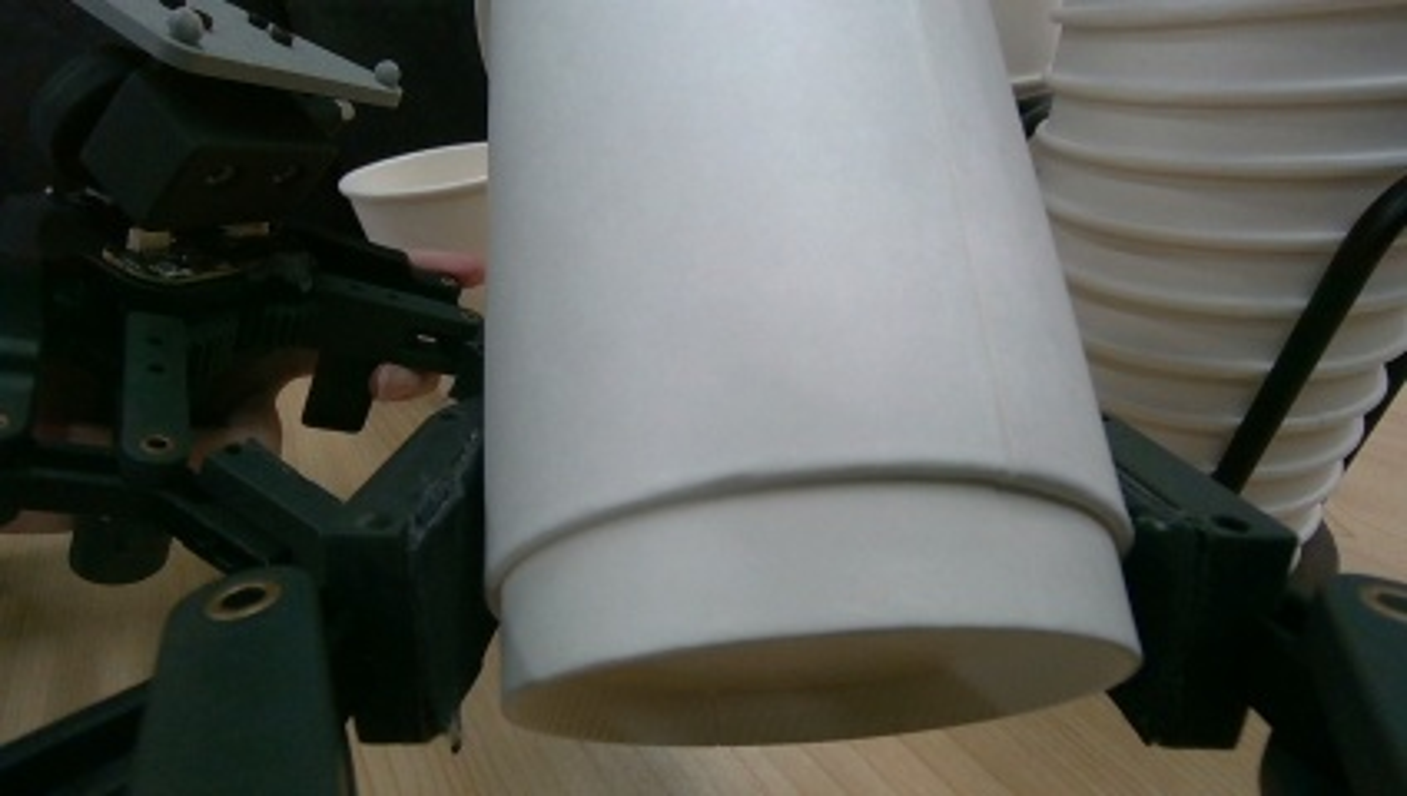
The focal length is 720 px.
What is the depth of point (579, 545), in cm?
6.2
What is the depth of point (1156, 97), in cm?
14.6
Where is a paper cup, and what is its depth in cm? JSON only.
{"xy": [808, 532], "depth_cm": 5.6}
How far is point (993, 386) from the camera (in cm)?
6.2
